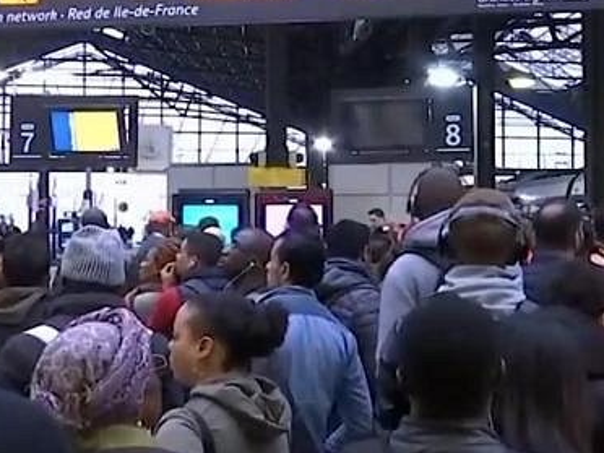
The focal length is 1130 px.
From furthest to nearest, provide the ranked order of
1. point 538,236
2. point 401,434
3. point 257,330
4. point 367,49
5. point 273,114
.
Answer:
1. point 367,49
2. point 273,114
3. point 538,236
4. point 257,330
5. point 401,434

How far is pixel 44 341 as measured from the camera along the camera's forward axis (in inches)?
129

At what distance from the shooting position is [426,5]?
7.19m

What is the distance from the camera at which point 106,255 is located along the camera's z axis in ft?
12.7

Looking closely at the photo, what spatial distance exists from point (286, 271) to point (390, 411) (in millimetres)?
1049

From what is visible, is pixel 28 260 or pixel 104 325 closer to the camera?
pixel 104 325

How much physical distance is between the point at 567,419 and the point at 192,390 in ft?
3.13

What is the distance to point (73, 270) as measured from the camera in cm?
385

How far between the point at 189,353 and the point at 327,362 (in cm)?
91

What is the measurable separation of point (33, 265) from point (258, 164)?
26.9ft

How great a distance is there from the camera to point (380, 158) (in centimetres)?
930

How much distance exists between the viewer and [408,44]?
67.0 feet

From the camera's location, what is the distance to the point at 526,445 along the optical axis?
231cm

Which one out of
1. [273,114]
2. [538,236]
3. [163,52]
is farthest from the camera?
[163,52]

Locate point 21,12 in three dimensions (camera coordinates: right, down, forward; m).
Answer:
(-1.90, -1.47, 7.92)

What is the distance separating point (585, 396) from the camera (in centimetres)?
238

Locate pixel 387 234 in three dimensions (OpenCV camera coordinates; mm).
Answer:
(606, 58, 8033)

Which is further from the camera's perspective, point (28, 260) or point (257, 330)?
point (28, 260)

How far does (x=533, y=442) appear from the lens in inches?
90.5

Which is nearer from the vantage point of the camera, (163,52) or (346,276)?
(346,276)

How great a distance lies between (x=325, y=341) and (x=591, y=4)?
13.4 feet

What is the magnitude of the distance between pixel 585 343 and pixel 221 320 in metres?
0.91

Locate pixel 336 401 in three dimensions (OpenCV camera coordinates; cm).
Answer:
(12, 58, 376)
